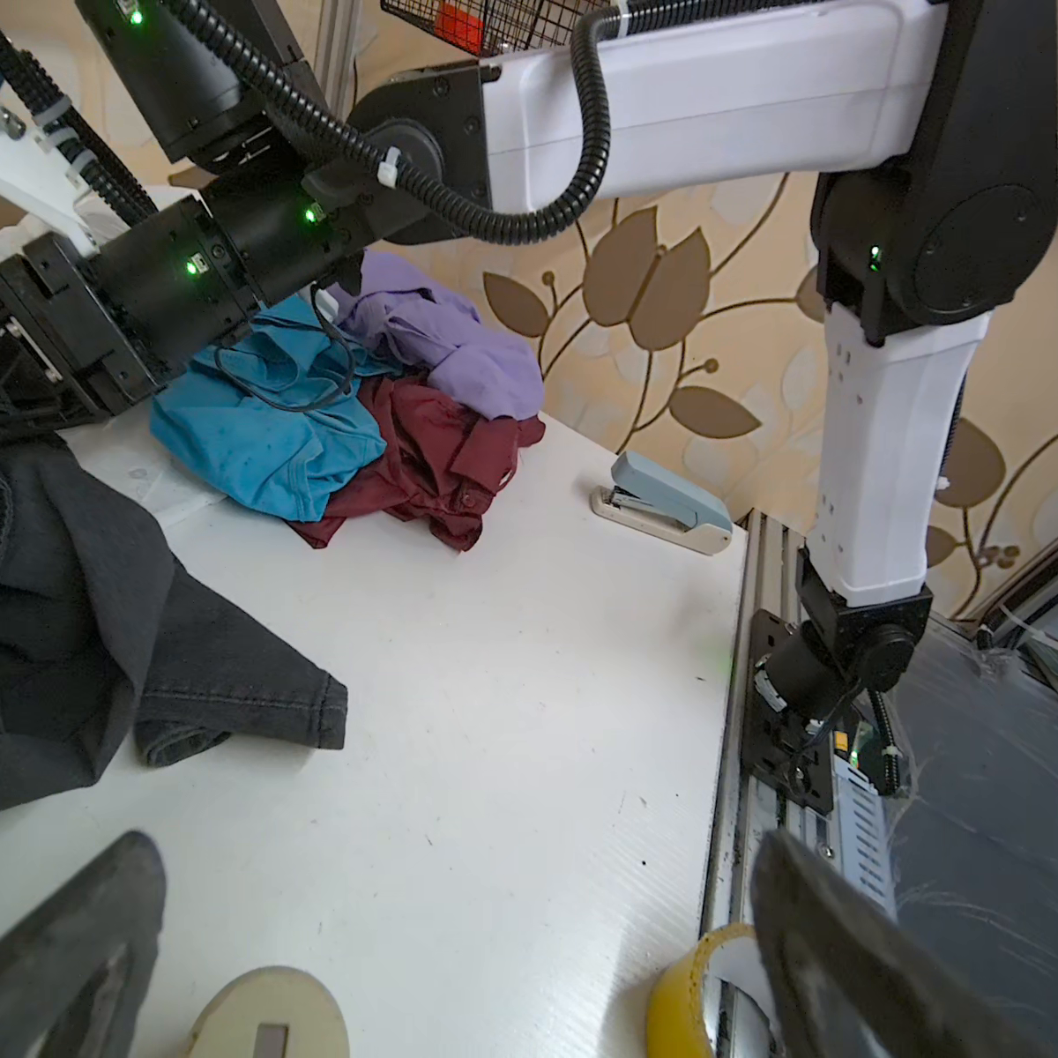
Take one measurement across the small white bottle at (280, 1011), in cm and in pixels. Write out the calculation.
Physical size ≈ 4.0 cm
Edge pixels: (202, 1011), (340, 1011)
Size in the image = 340 - 202 = 138 px
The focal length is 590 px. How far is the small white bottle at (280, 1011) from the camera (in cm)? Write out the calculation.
Depth = focal length · physical size / size in the image = 590 · 4.0 / 138 = 17.1 cm
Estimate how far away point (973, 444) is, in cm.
63.0
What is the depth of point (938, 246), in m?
0.261
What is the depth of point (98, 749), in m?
0.270
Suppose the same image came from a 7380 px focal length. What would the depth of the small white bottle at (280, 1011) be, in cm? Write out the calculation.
Depth = focal length · physical size / size in the image = 7380 · 4.0 / 138 = 213.9 cm
